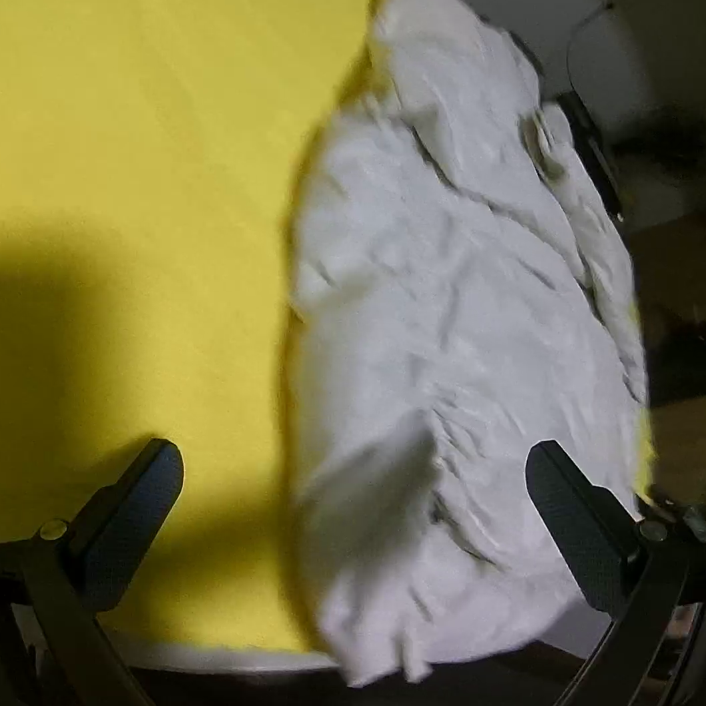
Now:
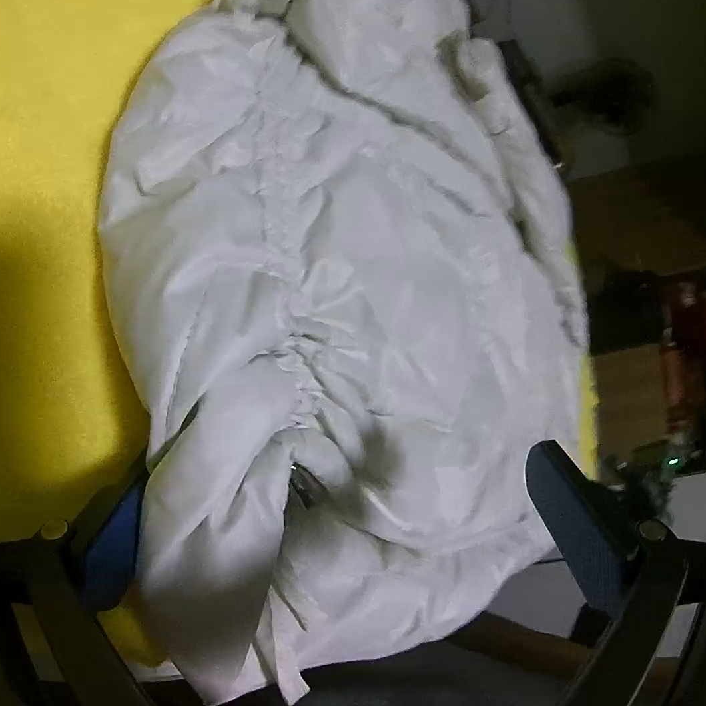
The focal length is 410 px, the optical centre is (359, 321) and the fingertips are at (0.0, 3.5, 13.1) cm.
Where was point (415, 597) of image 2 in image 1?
[500, 607]
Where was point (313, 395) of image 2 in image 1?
[444, 442]
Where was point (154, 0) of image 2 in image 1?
[300, 95]
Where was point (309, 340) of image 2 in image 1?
[444, 403]
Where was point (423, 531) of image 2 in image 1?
[510, 552]
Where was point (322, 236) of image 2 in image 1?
[452, 322]
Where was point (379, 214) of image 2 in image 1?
[488, 297]
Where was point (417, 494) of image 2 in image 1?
[508, 521]
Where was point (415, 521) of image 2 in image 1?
[505, 543]
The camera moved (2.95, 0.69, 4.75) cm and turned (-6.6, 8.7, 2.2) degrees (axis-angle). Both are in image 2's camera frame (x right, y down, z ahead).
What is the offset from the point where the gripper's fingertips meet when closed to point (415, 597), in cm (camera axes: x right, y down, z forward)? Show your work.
In image 1: (500, 607)
Lens distortion: too large to triangulate
Depth by eye ≈ 15.8 cm
Right of the camera ≈ 2.6 cm
Down from the camera ≈ 12.9 cm
Offset = (right, down, depth) − fingertips = (2.6, 12.9, 15.8) − (0.0, 3.5, 13.1) = (2.6, 9.4, 2.7) cm
Would the fingertips close on that exact spot? no
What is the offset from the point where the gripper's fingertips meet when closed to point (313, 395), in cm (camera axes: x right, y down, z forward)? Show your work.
In image 1: (444, 442)
Lens distortion: too large to triangulate
Depth by eye ≈ 13.5 cm
Right of the camera = (x − centre x) × depth / focal length = (313 − 359) × 13.5 / 410 = -1.5 cm
Down from the camera = (y − centre y) × depth / focal length = (395 − 321) × 13.5 / 410 = 2.4 cm
Offset = (right, down, depth) − fingertips = (-1.5, 2.4, 13.5) − (0.0, 3.5, 13.1) = (-1.5, -1.1, 0.4) cm
Would the fingertips close on that exact spot? maybe
